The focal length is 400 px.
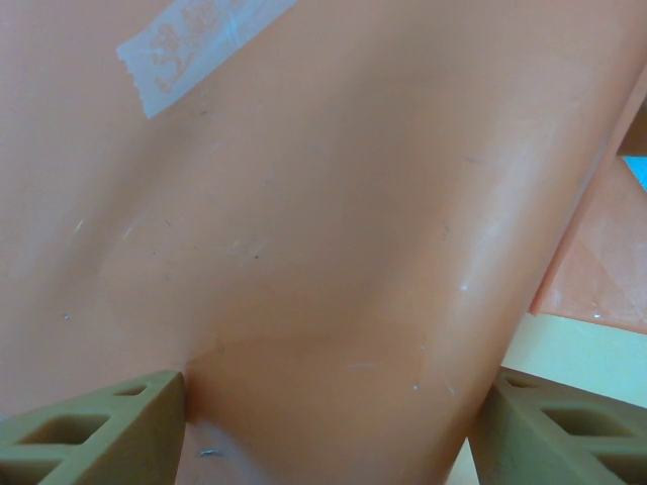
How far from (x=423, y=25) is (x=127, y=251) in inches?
3.23

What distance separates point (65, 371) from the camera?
103mm

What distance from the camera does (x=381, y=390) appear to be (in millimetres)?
76

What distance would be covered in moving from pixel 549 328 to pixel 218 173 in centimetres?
11.0

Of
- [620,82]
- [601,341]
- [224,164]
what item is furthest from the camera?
[601,341]

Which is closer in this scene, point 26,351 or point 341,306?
point 341,306

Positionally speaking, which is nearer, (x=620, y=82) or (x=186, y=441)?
(x=620, y=82)

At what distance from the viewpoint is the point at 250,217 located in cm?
8.4

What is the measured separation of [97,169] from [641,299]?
15.3cm

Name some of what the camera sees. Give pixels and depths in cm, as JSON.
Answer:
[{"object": "paper", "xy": [334, 202], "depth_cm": 7.8}]

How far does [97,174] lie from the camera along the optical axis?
3.88 inches

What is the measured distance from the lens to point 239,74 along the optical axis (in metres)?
0.085

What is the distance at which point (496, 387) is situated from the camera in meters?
0.077

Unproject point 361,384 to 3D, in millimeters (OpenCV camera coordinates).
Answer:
(8, 29, 78)

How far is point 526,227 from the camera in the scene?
0.224 ft

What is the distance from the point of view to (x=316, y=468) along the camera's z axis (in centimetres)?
8.1

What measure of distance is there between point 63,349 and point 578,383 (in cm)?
15.0

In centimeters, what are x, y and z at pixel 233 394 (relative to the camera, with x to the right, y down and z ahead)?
(-1.9, 3.4, 8.7)
